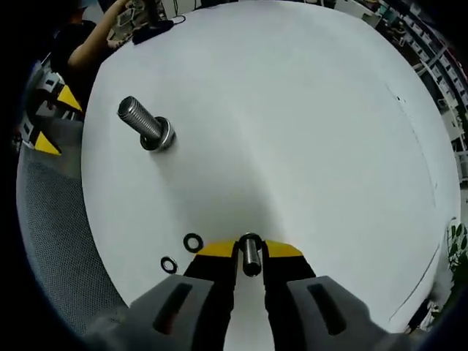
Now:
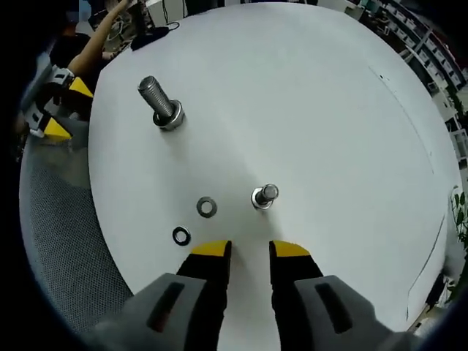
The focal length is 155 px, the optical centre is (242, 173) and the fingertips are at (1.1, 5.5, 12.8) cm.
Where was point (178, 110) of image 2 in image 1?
[166, 132]
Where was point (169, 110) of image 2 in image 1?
[157, 132]
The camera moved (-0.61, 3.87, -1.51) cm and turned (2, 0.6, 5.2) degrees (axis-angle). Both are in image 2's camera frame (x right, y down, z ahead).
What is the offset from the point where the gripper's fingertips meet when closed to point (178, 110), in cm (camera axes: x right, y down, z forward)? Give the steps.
Same point in image 1: (166, 132)
Lens distortion: too large to triangulate
Depth by eye ≈ 14.6 cm
Right of the camera ≈ -7.0 cm
Down from the camera ≈ -6.8 cm
Offset = (right, down, depth) − fingertips = (-7.0, -6.8, 14.6) − (1.1, 5.5, 12.8) = (-8.1, -12.3, 1.8) cm
Between the fingers? no
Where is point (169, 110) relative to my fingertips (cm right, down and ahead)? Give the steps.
Same point in image 1: (157, 132)
Lens distortion: too large to triangulate
Depth by eye ≈ 13.8 cm
Right of the camera ≈ -7.7 cm
Down from the camera ≈ -6.6 cm
Offset = (right, down, depth) − fingertips = (-7.7, -6.6, 13.8) − (1.1, 5.5, 12.8) = (-8.8, -12.1, 1.0) cm
Between the fingers? no
